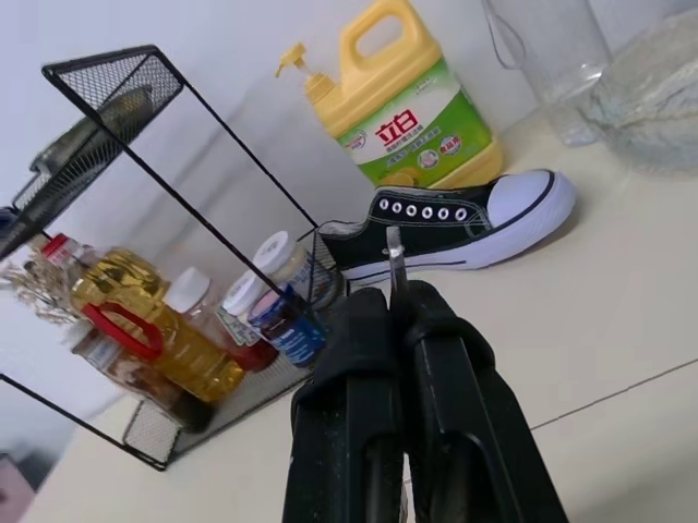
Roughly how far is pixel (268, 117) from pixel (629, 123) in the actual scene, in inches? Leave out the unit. 15.4
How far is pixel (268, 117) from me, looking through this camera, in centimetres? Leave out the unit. 53.9
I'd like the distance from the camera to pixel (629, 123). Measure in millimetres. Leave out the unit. 290
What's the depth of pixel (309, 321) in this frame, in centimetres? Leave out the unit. 43.2
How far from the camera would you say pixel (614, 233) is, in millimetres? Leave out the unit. 318
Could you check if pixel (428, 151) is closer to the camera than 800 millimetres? Yep.
